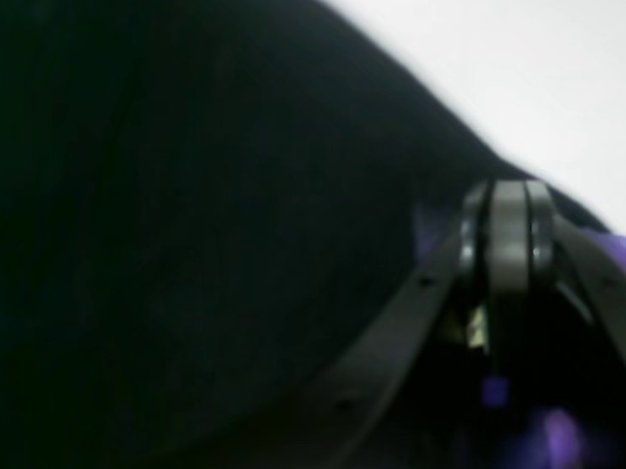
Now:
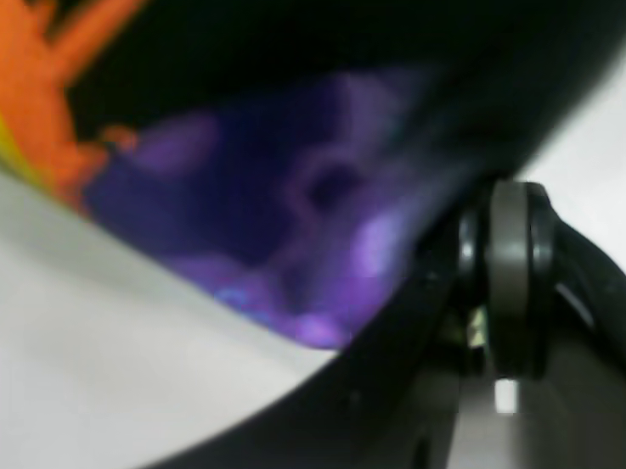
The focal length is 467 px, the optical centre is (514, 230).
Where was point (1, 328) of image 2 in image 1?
out of view
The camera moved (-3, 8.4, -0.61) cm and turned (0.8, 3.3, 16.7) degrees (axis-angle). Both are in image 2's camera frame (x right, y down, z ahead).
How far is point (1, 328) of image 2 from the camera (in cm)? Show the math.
Same point in image 1: out of view, so can't triangulate
Depth by eye ≈ 13.1 cm
